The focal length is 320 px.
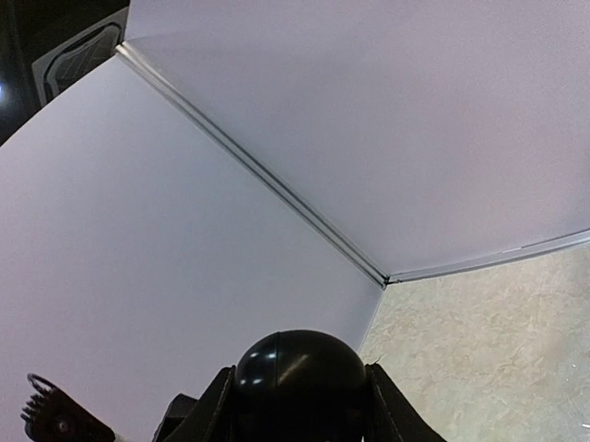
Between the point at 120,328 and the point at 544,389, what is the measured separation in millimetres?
721

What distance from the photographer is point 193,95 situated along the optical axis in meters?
0.665

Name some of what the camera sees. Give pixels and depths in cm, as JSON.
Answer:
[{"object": "glossy black rounded charging case", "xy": [299, 373], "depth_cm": 7.4}]

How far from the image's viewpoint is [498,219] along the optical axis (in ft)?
1.696

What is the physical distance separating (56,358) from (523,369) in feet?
2.615

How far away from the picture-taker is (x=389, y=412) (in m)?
0.064

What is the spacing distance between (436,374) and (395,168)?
0.395m

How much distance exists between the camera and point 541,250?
475mm

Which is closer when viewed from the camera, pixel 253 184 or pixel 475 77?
pixel 475 77

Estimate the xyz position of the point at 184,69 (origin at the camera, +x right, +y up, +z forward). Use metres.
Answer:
(-0.247, 0.334, 0.613)

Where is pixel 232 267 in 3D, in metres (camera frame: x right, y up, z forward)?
(-0.136, -0.102, 0.662)

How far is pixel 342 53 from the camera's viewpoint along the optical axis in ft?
1.439

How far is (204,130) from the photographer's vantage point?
0.705 m

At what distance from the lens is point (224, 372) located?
0.280 ft

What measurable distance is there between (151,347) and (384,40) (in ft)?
2.170

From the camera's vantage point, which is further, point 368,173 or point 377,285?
point 377,285

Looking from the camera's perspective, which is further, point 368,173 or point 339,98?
point 368,173

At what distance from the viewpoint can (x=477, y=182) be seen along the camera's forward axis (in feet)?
1.603
